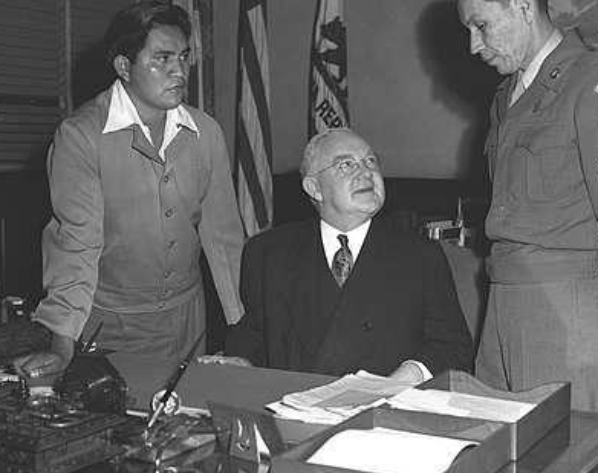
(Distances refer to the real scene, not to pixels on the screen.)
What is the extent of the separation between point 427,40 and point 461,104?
1.39 ft

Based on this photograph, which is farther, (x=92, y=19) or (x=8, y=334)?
(x=92, y=19)

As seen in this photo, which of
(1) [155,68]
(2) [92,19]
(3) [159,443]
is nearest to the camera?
(3) [159,443]

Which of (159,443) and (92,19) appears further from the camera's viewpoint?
(92,19)

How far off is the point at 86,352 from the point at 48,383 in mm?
186

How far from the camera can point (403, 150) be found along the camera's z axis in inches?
240

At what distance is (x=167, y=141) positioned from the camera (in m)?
3.10

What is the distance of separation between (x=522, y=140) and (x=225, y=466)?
1268 millimetres

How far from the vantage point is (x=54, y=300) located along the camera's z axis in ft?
9.16

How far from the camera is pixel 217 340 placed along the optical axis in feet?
20.0

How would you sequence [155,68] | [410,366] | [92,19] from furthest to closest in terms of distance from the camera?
[92,19] > [155,68] > [410,366]

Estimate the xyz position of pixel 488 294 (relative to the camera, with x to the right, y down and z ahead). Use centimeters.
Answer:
(53, 16, 297)

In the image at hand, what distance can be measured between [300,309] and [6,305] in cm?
83

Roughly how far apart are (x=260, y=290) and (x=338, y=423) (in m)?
1.07

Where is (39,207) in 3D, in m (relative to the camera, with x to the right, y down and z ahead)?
(-1.29, -0.14, 5.36)

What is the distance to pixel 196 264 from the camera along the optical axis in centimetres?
323

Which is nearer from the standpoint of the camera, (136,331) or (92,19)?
(136,331)

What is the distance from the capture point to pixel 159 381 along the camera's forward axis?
7.77 feet

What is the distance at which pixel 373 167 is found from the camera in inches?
108

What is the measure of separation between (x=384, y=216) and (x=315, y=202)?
321 cm

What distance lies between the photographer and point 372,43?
6163 mm

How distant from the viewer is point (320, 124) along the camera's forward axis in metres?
5.89

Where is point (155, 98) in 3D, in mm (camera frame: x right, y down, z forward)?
(-403, -386, 3015)
